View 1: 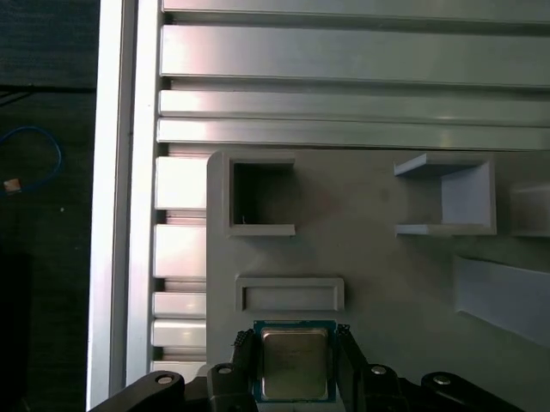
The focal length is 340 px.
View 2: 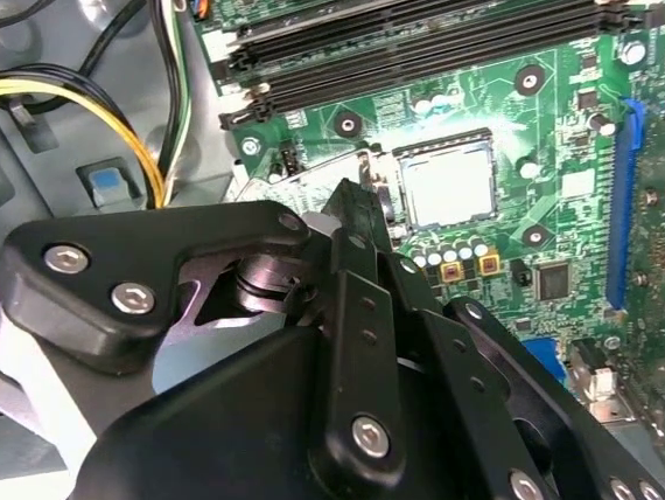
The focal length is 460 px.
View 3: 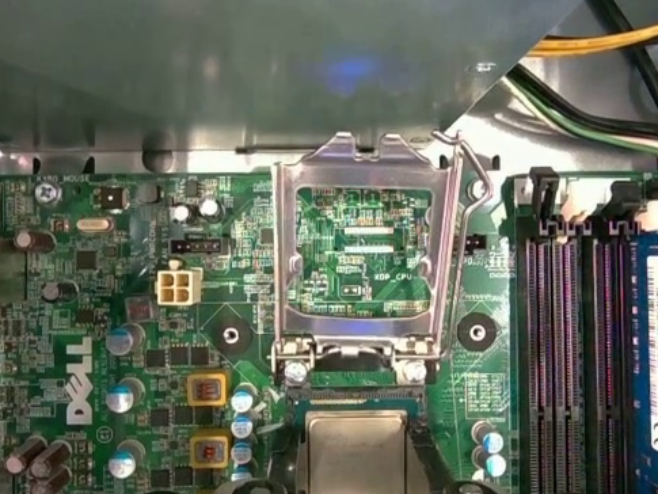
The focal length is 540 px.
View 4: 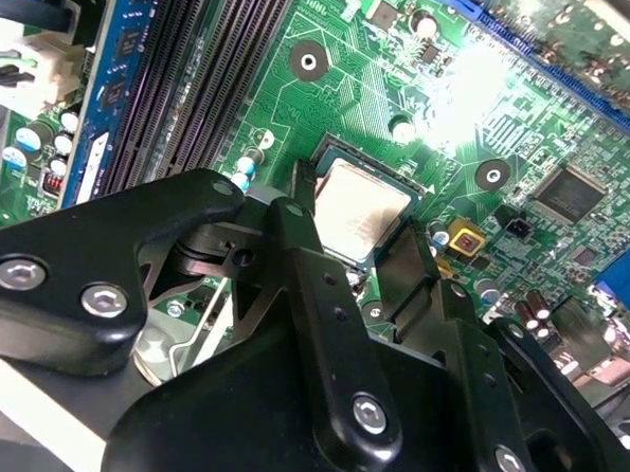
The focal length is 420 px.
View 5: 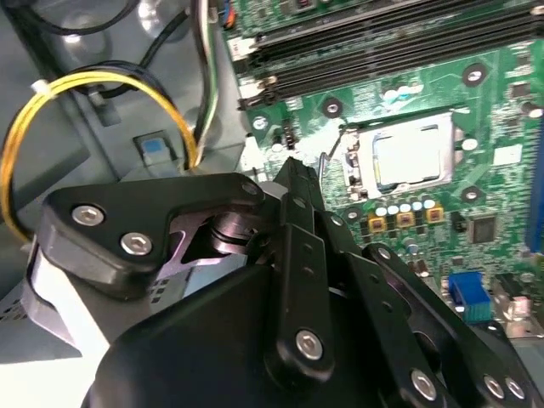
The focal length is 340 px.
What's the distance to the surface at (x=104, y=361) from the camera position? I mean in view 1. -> 196 millimetres
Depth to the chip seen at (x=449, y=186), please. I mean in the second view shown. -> 205 millimetres
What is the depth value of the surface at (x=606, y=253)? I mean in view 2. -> 231 millimetres
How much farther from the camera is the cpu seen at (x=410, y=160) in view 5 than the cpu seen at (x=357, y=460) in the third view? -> 43 millimetres
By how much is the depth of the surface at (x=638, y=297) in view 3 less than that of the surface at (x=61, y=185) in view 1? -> 905 millimetres
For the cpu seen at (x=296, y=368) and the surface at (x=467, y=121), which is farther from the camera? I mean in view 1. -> the surface at (x=467, y=121)
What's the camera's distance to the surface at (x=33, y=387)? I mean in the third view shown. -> 162 millimetres
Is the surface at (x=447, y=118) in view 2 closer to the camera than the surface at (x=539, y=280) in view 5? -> yes
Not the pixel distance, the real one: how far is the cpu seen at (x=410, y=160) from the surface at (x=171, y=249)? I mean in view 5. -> 158 millimetres
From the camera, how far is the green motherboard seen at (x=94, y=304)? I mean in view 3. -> 163 millimetres
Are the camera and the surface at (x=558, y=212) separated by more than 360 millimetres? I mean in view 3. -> no
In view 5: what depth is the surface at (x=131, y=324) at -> 68 millimetres
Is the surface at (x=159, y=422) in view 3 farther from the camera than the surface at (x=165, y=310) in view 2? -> yes
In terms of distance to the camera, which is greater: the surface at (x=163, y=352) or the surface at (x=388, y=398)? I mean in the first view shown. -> the surface at (x=163, y=352)
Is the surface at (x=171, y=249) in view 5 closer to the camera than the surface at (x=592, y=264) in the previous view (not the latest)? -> yes
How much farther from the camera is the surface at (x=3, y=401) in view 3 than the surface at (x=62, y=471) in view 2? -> 69 millimetres
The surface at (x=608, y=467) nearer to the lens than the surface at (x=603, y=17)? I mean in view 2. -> yes
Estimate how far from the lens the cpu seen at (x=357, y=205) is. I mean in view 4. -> 151 millimetres
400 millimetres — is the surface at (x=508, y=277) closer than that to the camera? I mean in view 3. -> yes
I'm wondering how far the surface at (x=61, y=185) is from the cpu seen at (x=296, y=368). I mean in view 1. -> 1153 millimetres
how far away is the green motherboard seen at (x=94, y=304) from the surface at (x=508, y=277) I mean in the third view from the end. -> 128 millimetres
